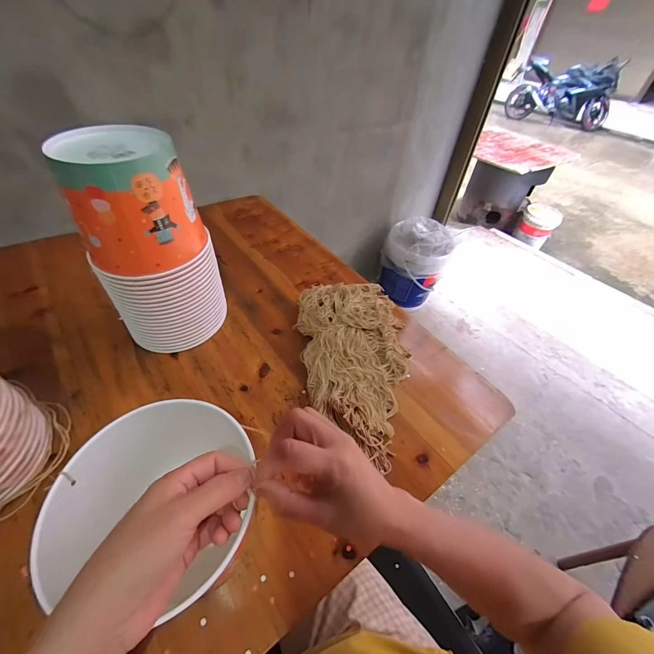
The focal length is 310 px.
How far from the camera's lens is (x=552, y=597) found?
270 millimetres

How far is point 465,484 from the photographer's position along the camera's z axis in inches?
40.64

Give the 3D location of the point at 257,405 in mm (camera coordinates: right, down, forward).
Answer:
(-102, 116, 454)

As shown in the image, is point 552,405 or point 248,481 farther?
point 552,405

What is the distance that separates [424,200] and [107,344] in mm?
1457

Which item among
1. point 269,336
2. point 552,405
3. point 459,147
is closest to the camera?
point 269,336

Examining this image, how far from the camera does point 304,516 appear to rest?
0.229 metres

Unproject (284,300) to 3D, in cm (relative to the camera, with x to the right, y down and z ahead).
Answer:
(-8.2, -5.1, 59.9)

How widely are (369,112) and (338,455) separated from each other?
116.1 cm

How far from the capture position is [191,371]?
485 mm

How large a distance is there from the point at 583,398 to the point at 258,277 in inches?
56.88

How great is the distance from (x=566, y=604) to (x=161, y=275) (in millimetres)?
549

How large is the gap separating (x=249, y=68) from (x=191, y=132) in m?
0.222

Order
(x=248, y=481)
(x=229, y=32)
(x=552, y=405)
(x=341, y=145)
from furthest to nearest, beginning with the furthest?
(x=552, y=405) > (x=341, y=145) > (x=229, y=32) > (x=248, y=481)

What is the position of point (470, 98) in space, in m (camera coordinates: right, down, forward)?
(0.598, -0.951, 1.283)

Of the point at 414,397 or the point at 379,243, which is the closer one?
the point at 414,397

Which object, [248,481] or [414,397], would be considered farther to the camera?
[414,397]

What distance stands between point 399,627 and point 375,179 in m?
1.291

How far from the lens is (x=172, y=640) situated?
0.289 meters

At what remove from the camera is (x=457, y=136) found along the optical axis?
1.393 m

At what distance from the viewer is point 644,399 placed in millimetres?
1271

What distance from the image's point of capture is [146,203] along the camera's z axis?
35.5 centimetres

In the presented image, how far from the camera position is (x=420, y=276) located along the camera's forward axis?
136.5 cm
